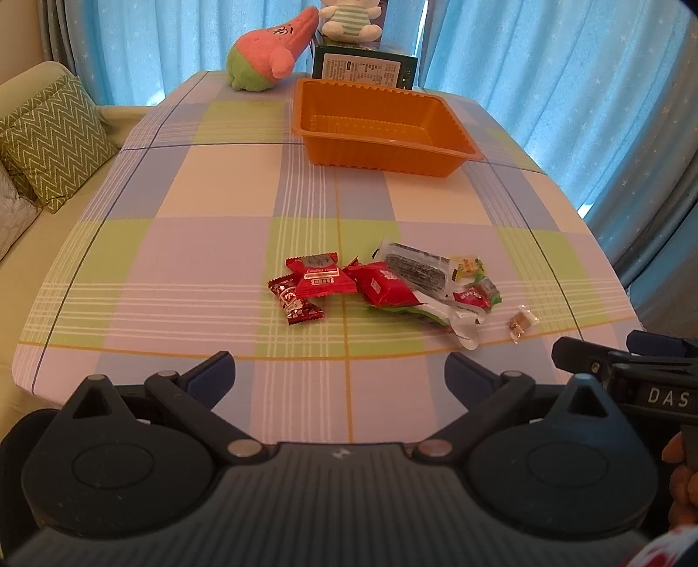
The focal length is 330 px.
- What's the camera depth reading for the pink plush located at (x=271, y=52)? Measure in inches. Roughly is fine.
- approximately 21 inches
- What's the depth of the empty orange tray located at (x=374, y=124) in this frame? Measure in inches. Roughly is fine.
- approximately 21 inches
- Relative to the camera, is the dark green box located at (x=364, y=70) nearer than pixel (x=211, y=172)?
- no
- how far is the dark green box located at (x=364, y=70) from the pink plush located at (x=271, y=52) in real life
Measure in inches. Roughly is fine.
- approximately 8 inches
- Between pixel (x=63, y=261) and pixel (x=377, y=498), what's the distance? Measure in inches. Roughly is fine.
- approximately 16 inches
